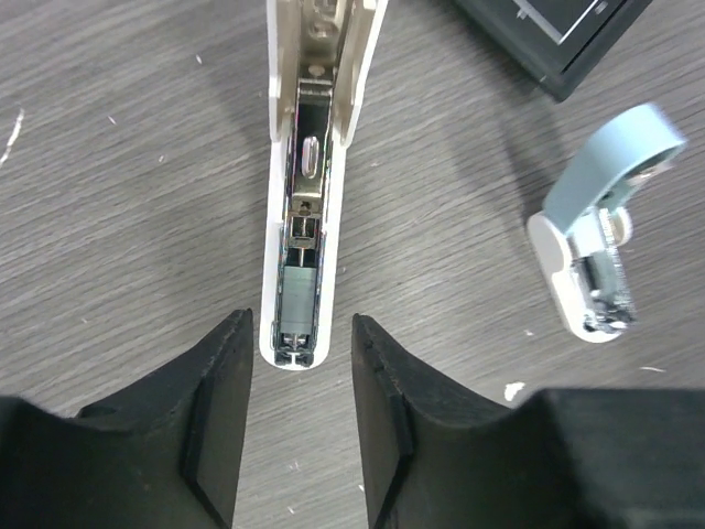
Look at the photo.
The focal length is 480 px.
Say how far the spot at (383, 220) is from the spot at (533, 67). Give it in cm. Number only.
7.9
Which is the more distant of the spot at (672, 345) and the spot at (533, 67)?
spot at (672, 345)
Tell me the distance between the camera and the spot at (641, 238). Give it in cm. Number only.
21.9
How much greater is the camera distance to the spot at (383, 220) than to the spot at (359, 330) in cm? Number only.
7.0
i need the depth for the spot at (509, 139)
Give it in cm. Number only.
20.5
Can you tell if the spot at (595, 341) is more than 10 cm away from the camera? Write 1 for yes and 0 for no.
1
